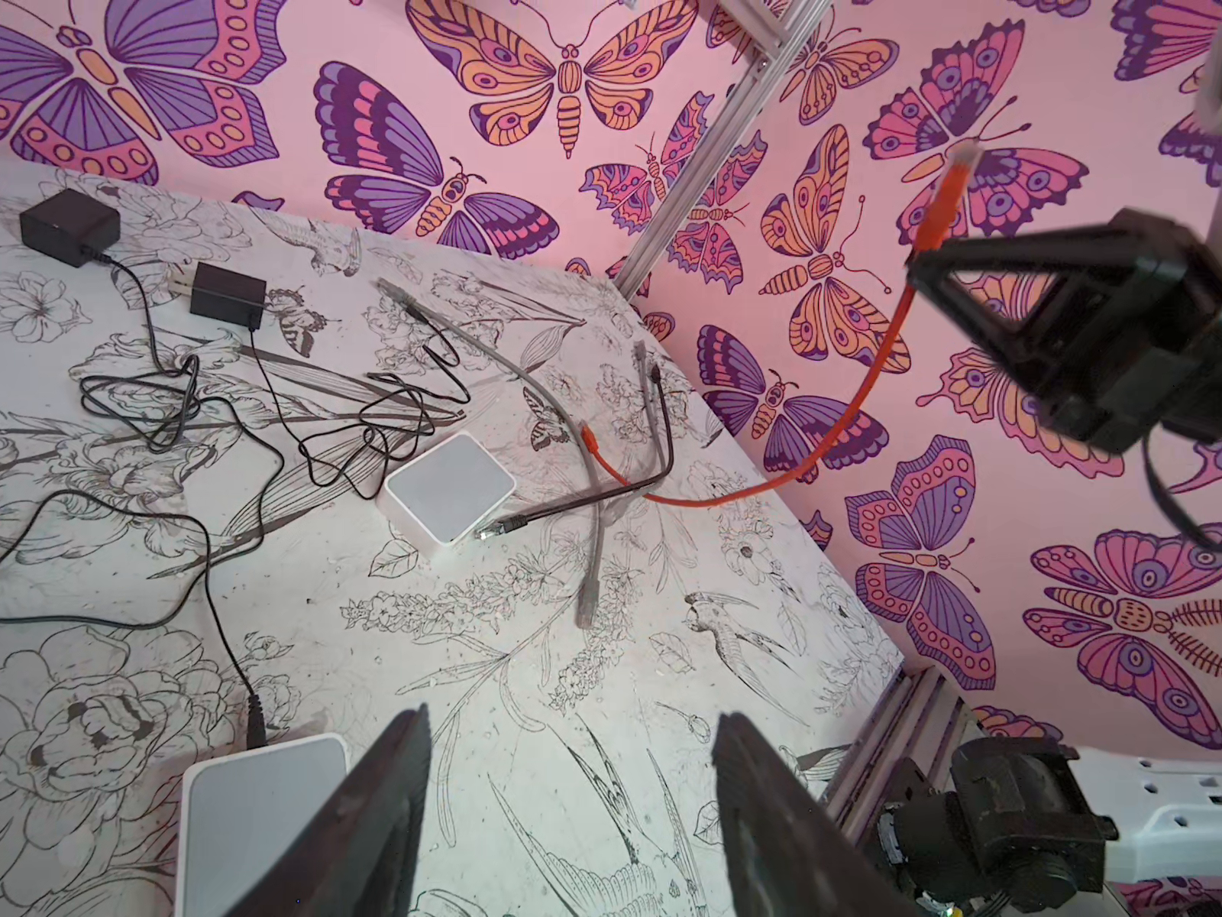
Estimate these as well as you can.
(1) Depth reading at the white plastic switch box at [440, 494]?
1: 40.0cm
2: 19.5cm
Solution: 1: 40.0cm
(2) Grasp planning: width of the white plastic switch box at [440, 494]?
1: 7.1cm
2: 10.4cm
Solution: 1: 7.1cm
